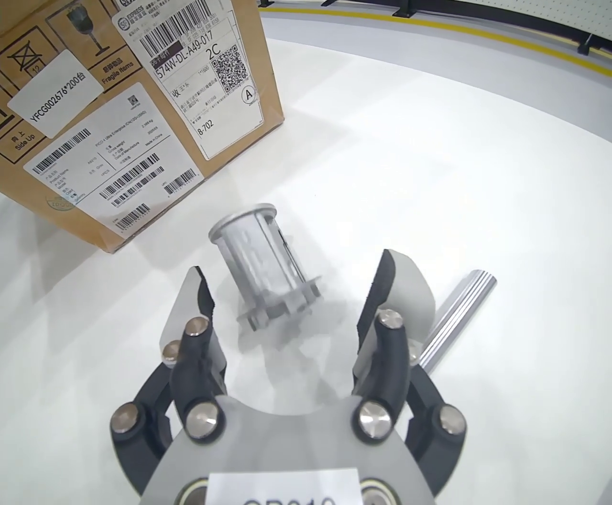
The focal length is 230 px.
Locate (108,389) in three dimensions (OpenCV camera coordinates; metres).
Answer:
(-0.143, 0.107, 0.165)

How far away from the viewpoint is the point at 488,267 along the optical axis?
148mm

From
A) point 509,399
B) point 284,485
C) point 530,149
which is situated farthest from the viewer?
point 530,149

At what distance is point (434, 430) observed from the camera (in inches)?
2.40

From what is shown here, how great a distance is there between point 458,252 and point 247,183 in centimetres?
18.8

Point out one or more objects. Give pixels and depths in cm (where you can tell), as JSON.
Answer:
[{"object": "white shipping label", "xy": [201, 81], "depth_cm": 18.2}, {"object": "box", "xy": [144, 95], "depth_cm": 16.4}, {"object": "plain sticker", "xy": [57, 93], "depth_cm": 13.0}, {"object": "product label", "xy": [112, 180], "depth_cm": 18.6}, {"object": "QR code", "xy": [230, 66], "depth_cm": 18.8}, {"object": "wine-glass symbol", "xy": [81, 22]}]

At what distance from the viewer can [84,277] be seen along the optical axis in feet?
0.714

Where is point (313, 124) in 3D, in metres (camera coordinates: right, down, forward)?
(0.015, -0.129, 0.244)

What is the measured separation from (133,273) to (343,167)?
214 mm

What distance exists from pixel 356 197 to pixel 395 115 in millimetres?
107

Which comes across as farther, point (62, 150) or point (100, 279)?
point (100, 279)

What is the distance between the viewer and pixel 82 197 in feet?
0.584

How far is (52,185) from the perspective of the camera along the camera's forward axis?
0.159m

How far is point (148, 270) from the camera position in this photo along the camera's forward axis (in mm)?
205

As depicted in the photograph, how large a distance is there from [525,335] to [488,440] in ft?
0.203

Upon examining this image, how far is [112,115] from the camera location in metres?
0.159

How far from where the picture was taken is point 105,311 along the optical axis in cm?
19.5

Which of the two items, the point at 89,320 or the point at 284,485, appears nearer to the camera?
the point at 284,485
